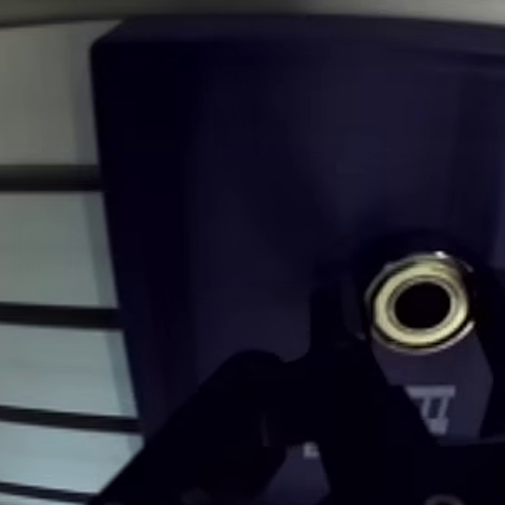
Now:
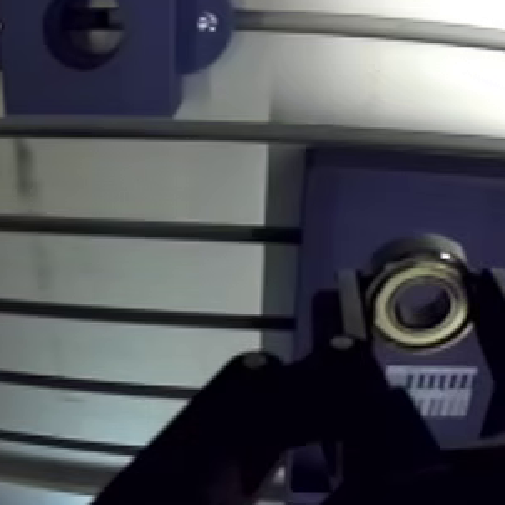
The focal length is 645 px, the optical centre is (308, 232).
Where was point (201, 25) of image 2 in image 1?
out of view
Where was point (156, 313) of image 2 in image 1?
out of view
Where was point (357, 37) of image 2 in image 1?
out of view
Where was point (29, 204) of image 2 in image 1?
out of view
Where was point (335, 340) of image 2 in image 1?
on the gripper
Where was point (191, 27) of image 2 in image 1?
out of view
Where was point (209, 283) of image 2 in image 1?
[20, 258]
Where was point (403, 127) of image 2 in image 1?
out of view
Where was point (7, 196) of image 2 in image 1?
out of view
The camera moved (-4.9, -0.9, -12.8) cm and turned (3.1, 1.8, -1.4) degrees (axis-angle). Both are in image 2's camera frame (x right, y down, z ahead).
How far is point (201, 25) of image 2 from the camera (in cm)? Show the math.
In image 1: out of view, so can't triangulate
Depth ≈ 25.0 cm
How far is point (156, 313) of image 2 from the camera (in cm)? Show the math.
In image 1: out of view, so can't triangulate
Depth ≈ 32.8 cm
